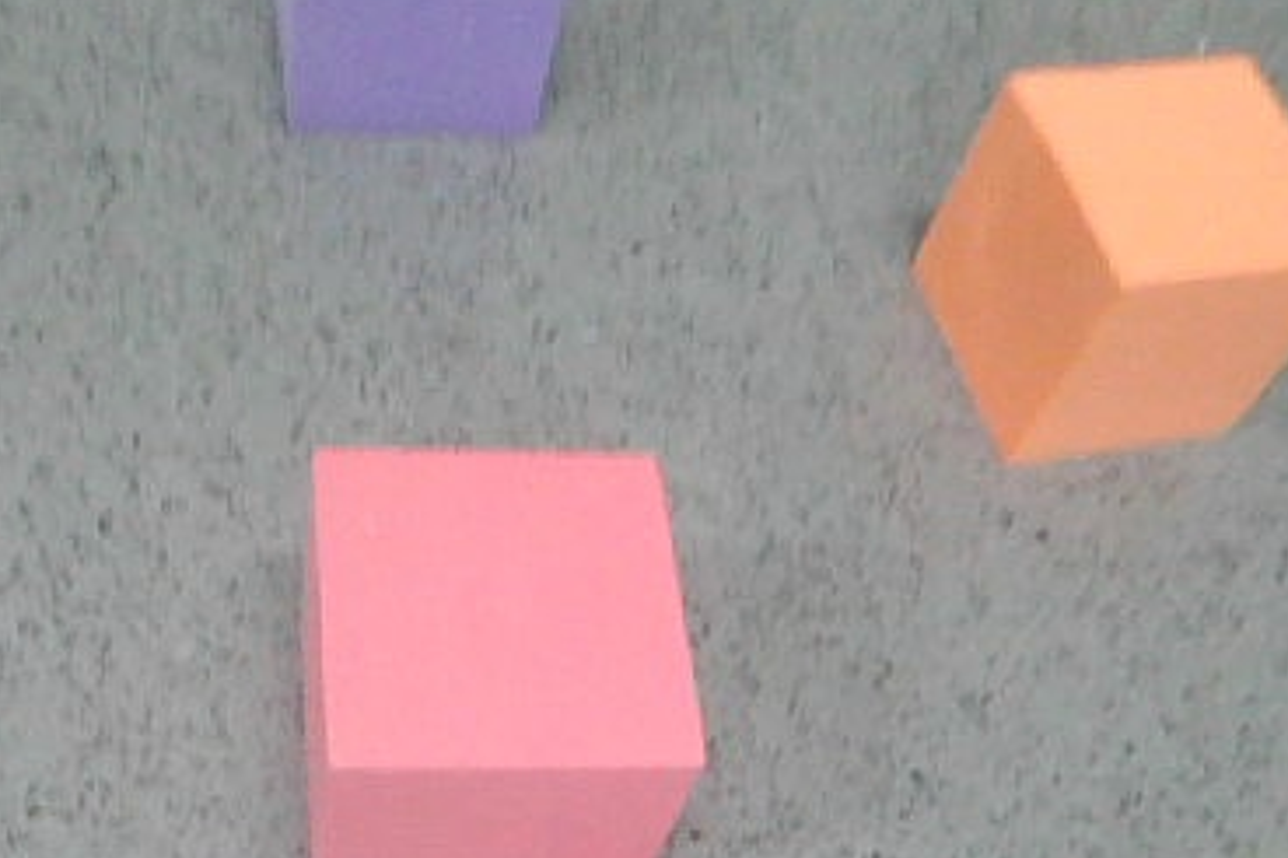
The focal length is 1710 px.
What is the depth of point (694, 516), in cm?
36.9
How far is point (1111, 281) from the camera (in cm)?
34.2
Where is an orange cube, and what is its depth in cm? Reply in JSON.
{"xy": [1142, 236], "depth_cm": 34.7}
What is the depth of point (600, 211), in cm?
41.2
